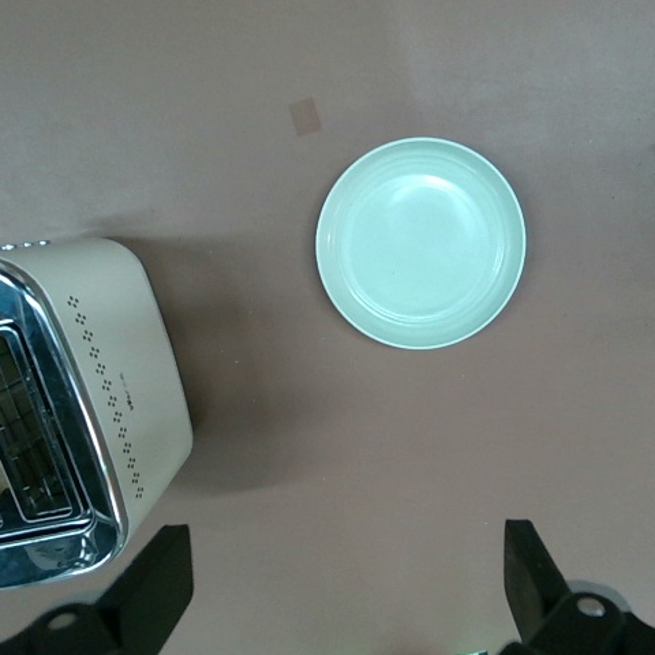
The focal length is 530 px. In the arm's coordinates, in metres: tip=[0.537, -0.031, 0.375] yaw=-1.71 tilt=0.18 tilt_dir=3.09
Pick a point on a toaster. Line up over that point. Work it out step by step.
Toaster: at (60, 365)
Going straight down, the gripper lands at: (368, 298)
Error right in the picture ~ -0.207 m
Error up in the picture ~ -0.007 m
Picture right, in the arm's axes = (cos(yaw), sin(yaw)) = (cos(-1.71), sin(-1.71)) = (-0.139, -0.990)
Picture up, in the arm's axes = (-sin(yaw), cos(yaw)) = (0.990, -0.139)
Move = error right * picture right + error up * picture up = -0.207 * (-0.139, -0.990) + (-0.007) * (0.990, -0.139) = (0.022, 0.206) m
New position = tip + move = (0.537, -0.031) + (0.022, 0.206) = (0.559, 0.175) m
Distance to move = sqrt(0.022**2 + 0.206**2) = 0.207 m
Lined up already (within 0.02 m)? 0.207 >= 0.02, so no
